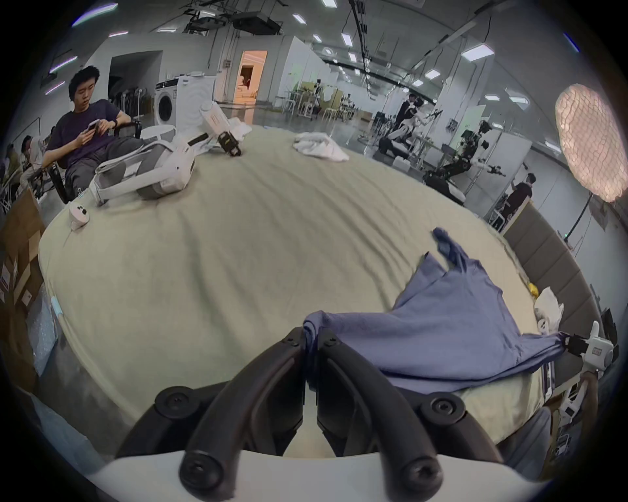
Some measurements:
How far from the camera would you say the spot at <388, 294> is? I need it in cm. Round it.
around 28 centimetres
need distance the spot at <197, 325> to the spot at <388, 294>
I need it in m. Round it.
around 0.27 metres
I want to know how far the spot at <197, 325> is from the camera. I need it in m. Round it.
around 0.17 metres
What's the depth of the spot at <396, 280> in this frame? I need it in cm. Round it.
around 30 centimetres
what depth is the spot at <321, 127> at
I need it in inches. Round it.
around 154 inches
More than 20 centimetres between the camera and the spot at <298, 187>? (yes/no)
yes
